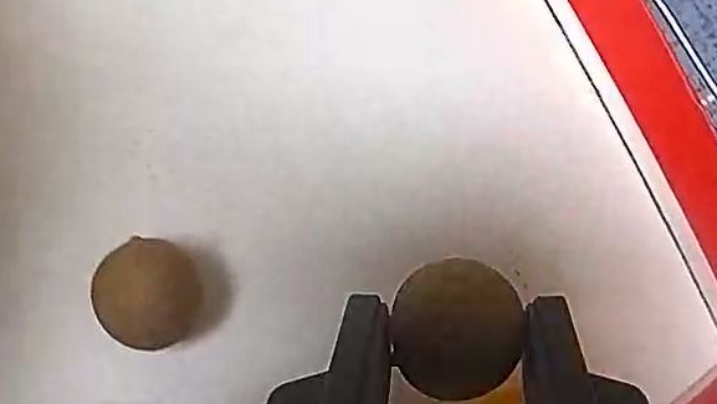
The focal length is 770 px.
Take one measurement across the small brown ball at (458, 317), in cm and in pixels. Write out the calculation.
Physical size: about 2.2 cm
Endpoints: (458, 259), (458, 399)
Size in pixels = 399 - 259 = 140 px
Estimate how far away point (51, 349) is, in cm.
13.1
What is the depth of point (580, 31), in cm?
21.9
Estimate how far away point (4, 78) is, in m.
0.145
